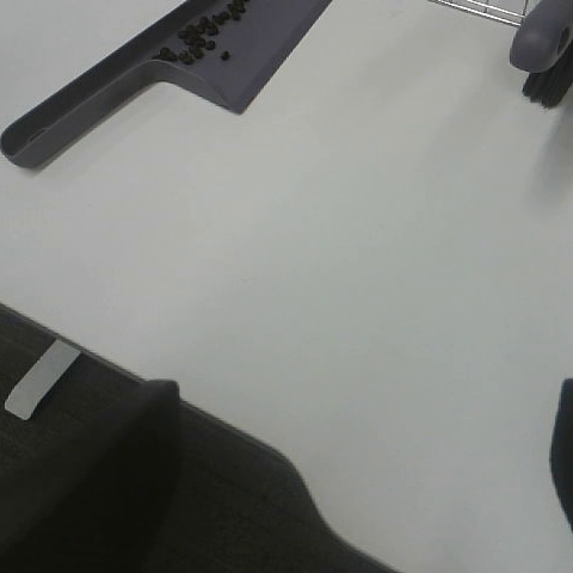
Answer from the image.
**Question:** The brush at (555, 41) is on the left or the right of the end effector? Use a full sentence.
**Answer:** The lateral correction needed for the brush at (555, 41) is to the right.

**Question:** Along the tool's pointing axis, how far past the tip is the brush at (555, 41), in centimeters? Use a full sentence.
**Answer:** The along-axis distance from the fingertips to the brush at (555, 41) works out to 27.3 cm.

